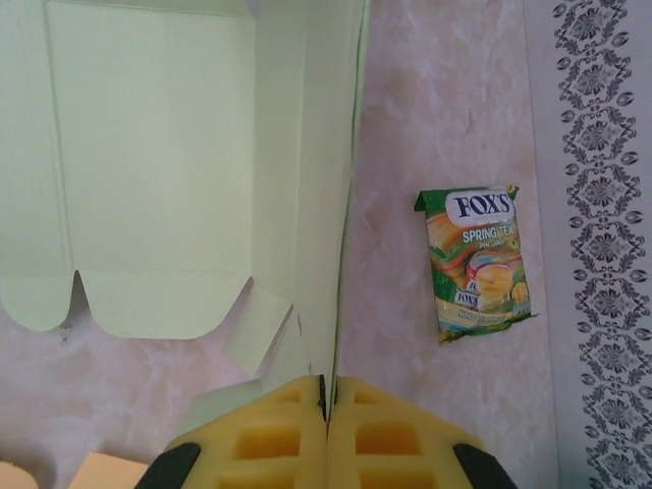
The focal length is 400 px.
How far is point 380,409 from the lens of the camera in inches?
2.94

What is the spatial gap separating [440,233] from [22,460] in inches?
13.29

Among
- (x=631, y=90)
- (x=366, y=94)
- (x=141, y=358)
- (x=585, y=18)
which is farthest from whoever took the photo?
(x=585, y=18)

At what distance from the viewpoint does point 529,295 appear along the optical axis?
42.4 centimetres

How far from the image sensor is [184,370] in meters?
0.269

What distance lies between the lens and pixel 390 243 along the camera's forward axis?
1.190 feet

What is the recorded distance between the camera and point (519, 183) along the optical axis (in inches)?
18.22

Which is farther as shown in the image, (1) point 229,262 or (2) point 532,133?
(2) point 532,133

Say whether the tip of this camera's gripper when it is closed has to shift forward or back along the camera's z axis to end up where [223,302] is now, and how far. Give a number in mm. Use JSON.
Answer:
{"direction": "forward", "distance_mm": 146}

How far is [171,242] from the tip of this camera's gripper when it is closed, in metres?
0.168

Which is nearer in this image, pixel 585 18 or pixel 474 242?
pixel 474 242

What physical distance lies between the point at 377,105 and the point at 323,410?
0.331 m

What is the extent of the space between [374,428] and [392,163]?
32.2cm

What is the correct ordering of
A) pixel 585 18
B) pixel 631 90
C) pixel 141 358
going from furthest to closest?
pixel 585 18
pixel 631 90
pixel 141 358

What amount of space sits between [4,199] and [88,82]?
7.4cm

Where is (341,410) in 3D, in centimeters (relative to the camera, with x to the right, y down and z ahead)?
(0.3, 3.0, 7.4)

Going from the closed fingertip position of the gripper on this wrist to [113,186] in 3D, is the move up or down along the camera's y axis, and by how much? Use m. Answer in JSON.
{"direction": "up", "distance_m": 0.069}

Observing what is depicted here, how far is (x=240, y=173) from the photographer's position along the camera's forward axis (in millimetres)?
225

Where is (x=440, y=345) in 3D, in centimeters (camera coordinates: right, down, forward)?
(11.1, 9.5, 39.0)

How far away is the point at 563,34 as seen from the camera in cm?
44.3

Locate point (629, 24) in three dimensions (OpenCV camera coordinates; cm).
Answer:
(29.9, -22.1, 39.2)

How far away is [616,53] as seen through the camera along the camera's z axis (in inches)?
15.83

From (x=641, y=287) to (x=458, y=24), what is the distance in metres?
0.329

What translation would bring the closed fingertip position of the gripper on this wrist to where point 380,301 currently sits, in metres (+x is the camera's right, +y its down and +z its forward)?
(0.047, 0.011, 0.262)

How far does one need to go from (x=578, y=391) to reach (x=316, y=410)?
0.502 meters

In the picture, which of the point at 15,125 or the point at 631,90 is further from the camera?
the point at 631,90

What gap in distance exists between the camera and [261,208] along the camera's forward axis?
218 mm
